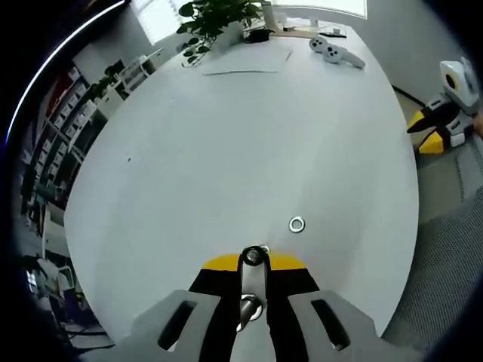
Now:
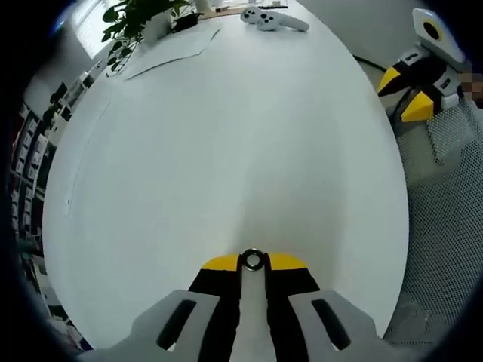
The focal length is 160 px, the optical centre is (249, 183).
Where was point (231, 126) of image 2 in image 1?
[306, 135]
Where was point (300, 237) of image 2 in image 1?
[342, 215]
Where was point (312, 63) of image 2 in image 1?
[364, 100]
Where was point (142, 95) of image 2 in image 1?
[227, 92]
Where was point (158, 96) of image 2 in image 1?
[244, 98]
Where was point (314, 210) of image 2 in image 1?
[352, 200]
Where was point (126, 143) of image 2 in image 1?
[213, 126]
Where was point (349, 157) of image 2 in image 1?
[379, 173]
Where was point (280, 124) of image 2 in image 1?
[338, 141]
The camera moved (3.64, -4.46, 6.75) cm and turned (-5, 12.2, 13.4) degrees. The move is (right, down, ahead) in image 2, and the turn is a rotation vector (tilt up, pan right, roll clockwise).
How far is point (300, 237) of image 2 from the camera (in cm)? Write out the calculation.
In image 1: (342, 215)
Lens distortion: too large to triangulate
Depth by eye ≈ 12.5 cm
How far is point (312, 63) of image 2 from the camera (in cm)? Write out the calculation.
In image 1: (364, 100)
Lens distortion: too large to triangulate
Depth by eye ≈ 19.3 cm
